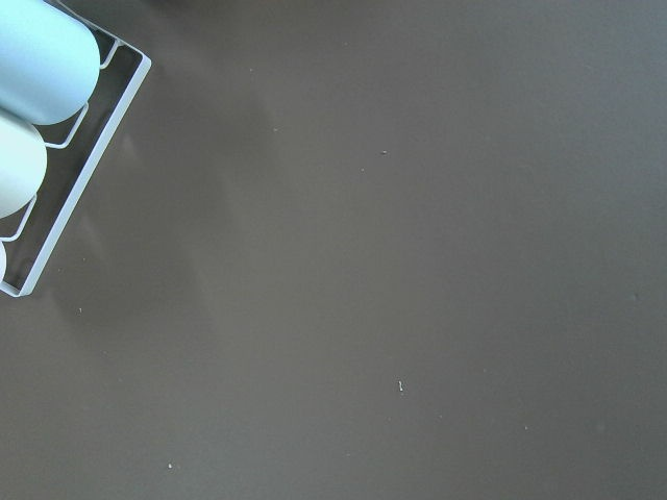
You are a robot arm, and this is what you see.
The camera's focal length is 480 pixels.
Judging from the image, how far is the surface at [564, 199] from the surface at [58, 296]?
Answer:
0.423 m.
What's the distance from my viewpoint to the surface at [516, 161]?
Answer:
0.386 m.
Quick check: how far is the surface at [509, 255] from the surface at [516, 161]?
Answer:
0.075 m.
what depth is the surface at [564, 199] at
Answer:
0.385 m.
